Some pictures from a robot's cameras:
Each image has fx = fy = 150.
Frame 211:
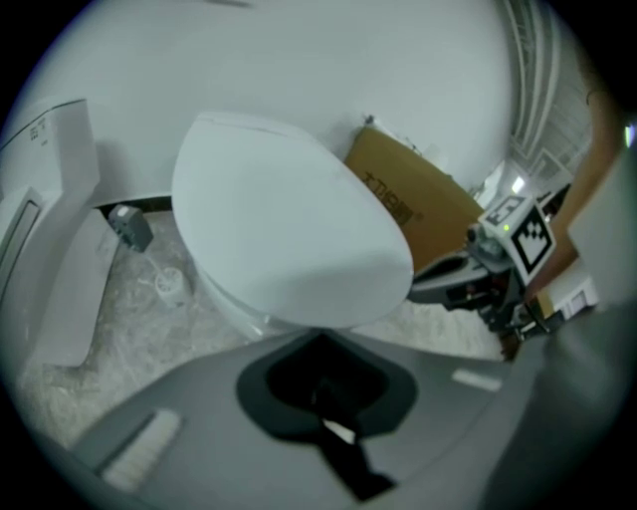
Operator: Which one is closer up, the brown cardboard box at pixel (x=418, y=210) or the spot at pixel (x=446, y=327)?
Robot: the brown cardboard box at pixel (x=418, y=210)
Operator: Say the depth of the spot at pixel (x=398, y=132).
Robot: 0.767 meters
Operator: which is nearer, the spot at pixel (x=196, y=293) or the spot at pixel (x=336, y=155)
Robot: the spot at pixel (x=196, y=293)
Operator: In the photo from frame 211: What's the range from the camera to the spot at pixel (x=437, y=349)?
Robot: 0.772 meters
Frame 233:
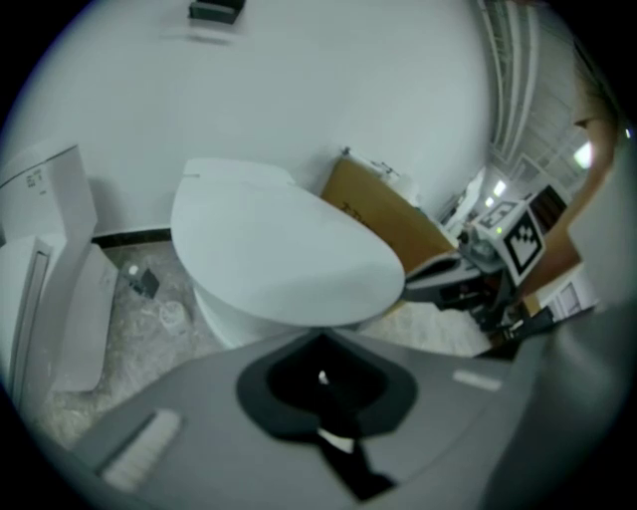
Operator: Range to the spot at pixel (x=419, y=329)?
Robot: 1.047 meters
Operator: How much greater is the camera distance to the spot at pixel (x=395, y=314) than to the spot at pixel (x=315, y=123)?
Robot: 0.452 meters
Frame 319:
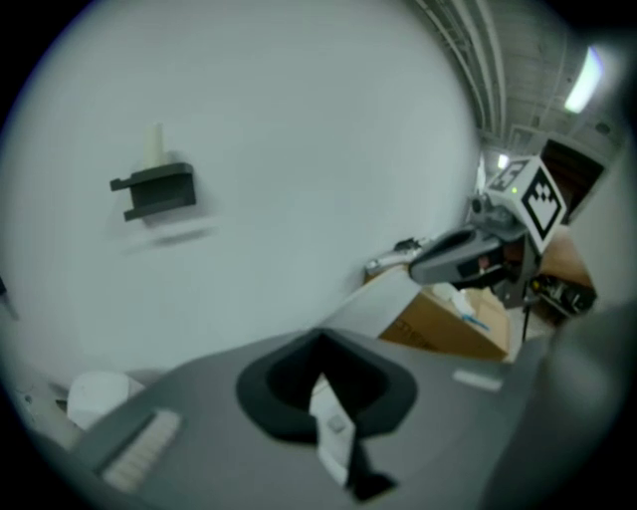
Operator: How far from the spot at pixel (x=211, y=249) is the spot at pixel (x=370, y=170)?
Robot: 0.652 meters
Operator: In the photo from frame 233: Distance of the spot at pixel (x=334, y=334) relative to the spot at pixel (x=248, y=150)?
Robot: 0.782 meters
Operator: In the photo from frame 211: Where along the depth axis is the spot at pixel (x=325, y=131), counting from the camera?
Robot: 0.646 meters
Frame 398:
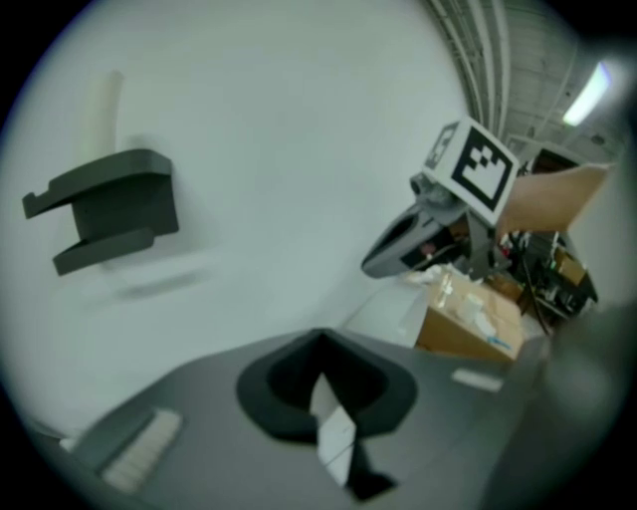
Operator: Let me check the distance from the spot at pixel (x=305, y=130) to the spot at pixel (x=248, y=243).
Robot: 0.217 meters
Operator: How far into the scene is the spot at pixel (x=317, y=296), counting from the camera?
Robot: 0.407 meters
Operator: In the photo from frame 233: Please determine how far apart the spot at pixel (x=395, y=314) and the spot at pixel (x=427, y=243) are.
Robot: 0.746 meters
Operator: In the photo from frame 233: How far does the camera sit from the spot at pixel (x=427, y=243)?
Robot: 0.509 meters
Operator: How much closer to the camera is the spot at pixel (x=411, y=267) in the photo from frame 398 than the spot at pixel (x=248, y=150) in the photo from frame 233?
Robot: 0.417 meters
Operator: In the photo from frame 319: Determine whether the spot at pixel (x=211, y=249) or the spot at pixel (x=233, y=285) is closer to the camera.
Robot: the spot at pixel (x=211, y=249)
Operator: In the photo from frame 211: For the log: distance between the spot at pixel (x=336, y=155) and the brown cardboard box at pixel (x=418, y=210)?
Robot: 0.578 meters
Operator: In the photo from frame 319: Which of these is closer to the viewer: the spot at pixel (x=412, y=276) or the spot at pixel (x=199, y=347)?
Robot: the spot at pixel (x=412, y=276)
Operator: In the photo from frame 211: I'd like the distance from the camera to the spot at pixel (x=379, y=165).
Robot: 0.627 meters
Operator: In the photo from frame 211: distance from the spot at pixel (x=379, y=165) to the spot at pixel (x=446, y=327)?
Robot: 1.297 meters
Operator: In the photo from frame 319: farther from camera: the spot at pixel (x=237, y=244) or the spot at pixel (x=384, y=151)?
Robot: the spot at pixel (x=384, y=151)
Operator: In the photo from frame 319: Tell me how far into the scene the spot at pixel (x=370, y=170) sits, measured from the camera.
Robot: 0.564 meters
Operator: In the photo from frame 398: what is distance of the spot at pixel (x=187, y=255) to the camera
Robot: 0.183 meters
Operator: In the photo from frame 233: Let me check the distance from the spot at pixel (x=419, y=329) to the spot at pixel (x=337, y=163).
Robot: 1.394 meters
